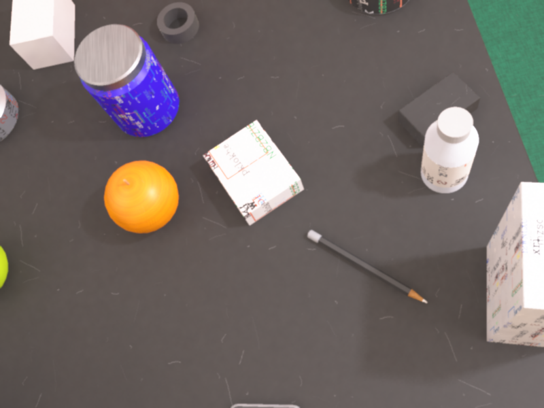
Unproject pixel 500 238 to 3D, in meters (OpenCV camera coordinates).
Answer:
(0.198, 0.030, 0.513)

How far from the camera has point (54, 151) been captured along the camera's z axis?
0.72m

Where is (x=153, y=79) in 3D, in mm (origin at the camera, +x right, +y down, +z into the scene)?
(-127, -134, 633)

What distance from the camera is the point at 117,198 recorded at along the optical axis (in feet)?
1.98

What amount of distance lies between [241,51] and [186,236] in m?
0.24

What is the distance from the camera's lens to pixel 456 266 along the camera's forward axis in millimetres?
585

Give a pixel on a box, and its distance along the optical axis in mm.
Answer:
(253,172), 630 mm

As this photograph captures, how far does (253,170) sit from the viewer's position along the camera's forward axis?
0.63m

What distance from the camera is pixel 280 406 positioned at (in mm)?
560

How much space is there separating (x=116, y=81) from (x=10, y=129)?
0.22 m

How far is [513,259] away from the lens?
450mm

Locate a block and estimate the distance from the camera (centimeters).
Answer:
(435, 103), 62.5 centimeters

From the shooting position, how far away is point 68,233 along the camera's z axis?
2.223 feet

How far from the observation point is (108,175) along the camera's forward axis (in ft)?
2.28

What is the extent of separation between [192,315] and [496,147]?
365mm

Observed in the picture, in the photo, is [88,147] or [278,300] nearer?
[278,300]

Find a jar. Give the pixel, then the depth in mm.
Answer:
(126, 79), 605 mm

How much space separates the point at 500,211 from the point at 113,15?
545 mm

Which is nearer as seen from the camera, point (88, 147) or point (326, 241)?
point (326, 241)

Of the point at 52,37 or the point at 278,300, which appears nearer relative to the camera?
the point at 278,300
